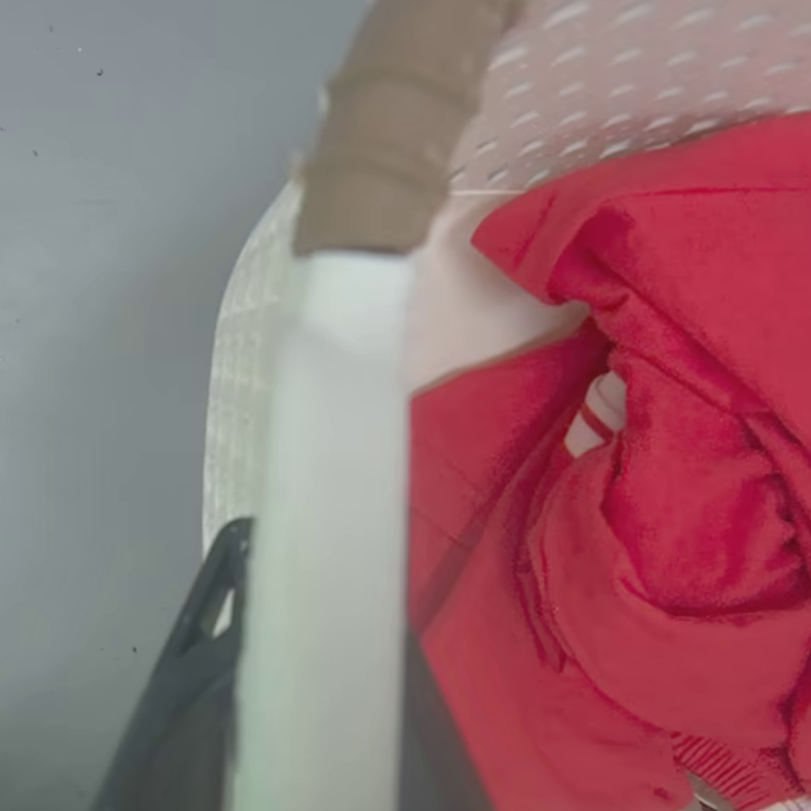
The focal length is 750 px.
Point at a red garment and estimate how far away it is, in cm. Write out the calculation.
Location: (699, 595)
Edge pixels: (712, 785), (720, 134)
Apparent size = sqrt((720 - 712)^2 + (785 - 134)^2) = 651 px
Real size: about 19.4 cm
Distance = focal length * real size / apparent size = 750 * 19.4 / 651 = 22.4 cm
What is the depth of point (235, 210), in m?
0.418
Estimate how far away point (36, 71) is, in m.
0.383
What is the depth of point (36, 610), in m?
0.430
